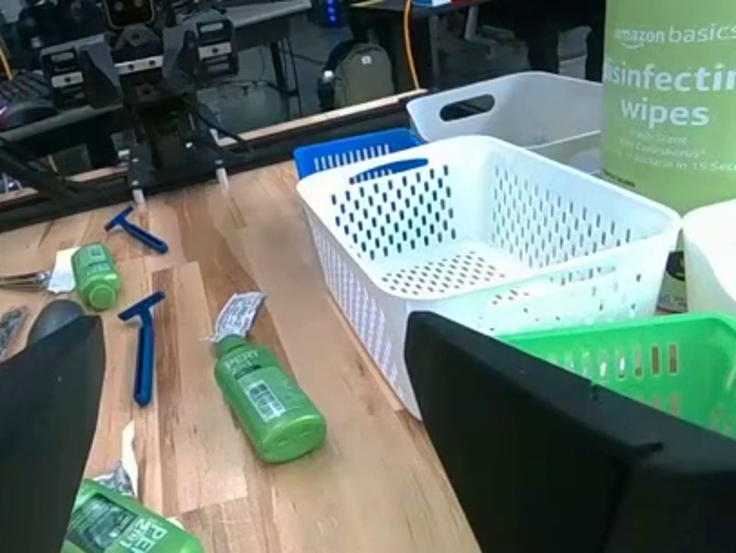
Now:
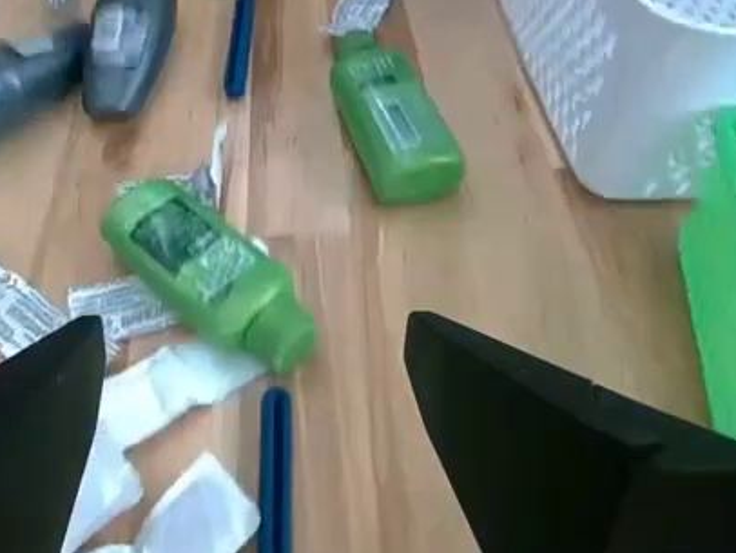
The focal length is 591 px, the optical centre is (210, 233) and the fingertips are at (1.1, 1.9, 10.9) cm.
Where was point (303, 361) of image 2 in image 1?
out of view
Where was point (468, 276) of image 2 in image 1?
[347, 512]
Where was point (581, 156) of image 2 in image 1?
[405, 398]
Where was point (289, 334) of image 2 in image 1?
out of view
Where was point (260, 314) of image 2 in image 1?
out of view
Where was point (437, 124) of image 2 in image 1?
[297, 394]
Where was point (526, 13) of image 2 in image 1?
[344, 303]
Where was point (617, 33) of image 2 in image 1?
[381, 308]
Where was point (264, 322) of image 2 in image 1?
out of view
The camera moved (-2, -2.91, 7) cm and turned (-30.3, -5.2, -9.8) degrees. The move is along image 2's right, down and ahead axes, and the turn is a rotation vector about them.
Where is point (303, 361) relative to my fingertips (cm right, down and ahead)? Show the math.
Match in image 1: out of view, so can't triangulate
Estimated depth ≈ 21.1 cm
Right of the camera = (x - centre x) × depth / focal length = (303 - 210) × 21.1 / 591 = 3.3 cm
Down from the camera = (y - centre y) × depth / focal length = (361 - 233) × 21.1 / 591 = 4.6 cm
From the fingertips = (right, down, depth) - fingertips = (3.3, 4.6, 21.1) - (1.1, 1.9, 10.9) = (2.2, 2.7, 10.2) cm
Between the fingers? no
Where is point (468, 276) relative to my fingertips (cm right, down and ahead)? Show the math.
Match in image 1: (347, 512)
Lens distortion: small
Corrected for the turn = (347, 512) rotated by (30.3, 5.2, 9.8) degrees = (368, 206)
Disparity in x = 368 - 468 = -100 px
Pixels from centre = 368 - 210 = 158 px
Depth = (focal length × move right - pixels from centre × move ahead) / disparity = (591 × (-2) - 158 × 7) / (-100) = (-1182 - 1106) / (-100) = -2288 / (-100) = 22.9 cm
Right of the camera = (x - centre x) × depth / focal length = (468 - 210) × 22.9 / 591 = 10.0 cm
Down from the camera = (y - centre y) × depth / focal length = (276 - 233) × 22.9 / 591 = 1.7 cm
From the fingertips = (right, down, depth) - fingertips = (10.0, 1.7, 22.9) - (1.1, 1.9, 10.9) = (8.9, -0.2, 12.0) cm
Between the fingers? no
